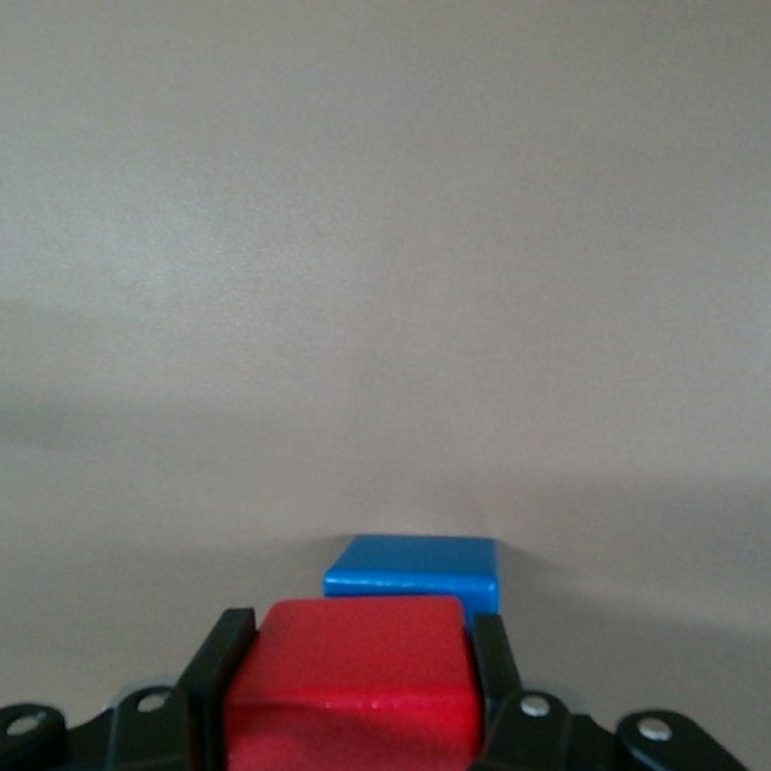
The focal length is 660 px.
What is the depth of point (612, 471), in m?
0.228
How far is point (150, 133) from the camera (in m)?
0.240
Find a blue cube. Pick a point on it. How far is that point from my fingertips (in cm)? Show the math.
Where the fingertips would meet: at (366, 649), depth ~ 16.4 cm
Blue cube: at (411, 576), depth ~ 18.9 cm
Forward = object depth - fingertip depth = 18.9 - 16.4 = 2.5 cm
Right of the fingertips ~ 1.1 cm
Down from the fingertips ~ -1.2 cm
Straight-line distance = sqrt(forward**2 + right**2 + down**2) = sqrt(2.5**2 + 1.1**2 + (-1.2)**2) = 3.0 cm
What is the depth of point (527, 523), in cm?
23.2
